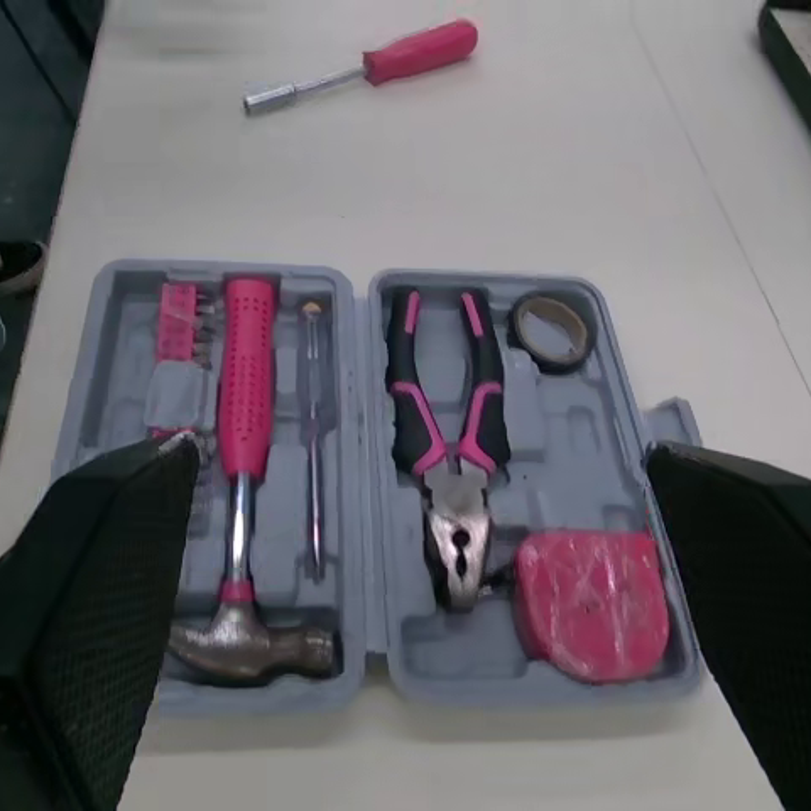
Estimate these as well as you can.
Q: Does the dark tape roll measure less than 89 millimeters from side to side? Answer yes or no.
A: yes
